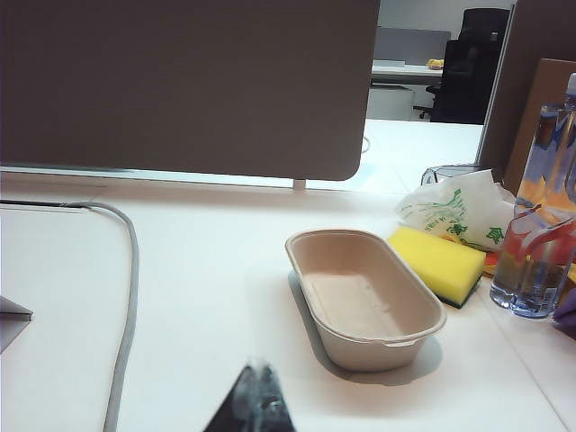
Guess how far point (175, 213) is from the lens. Reply in plain English.
The distance between the lens and point (175, 213) is 601mm.
I'd like to know how much farther point (522, 68) is than point (156, 343) from where the camera is. Reply in plain English.
Taking point (156, 343) as the reference, point (522, 68) is farther away by 248mm.
From where this photo was taken, how far away is point (187, 85)? Reply in plain English.
Relative to the camera, point (187, 85) sits at a depth of 639mm.
Point (96, 109) is how far from the camera? Reply in plain English.
Measured from the camera, point (96, 109) is 661mm away.
Give the 3D distance separating point (187, 85) and point (175, 213). Reply in plain English.
The direct distance between point (187, 85) and point (175, 213) works out to 204mm.
